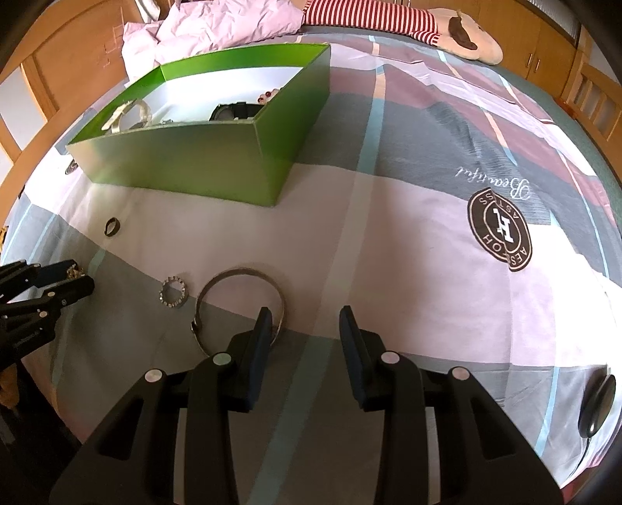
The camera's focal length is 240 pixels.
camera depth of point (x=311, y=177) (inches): 7.2
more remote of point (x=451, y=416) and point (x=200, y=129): point (x=200, y=129)
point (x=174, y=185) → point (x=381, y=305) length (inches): 7.2
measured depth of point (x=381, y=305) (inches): 5.3
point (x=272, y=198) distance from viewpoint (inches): 6.4
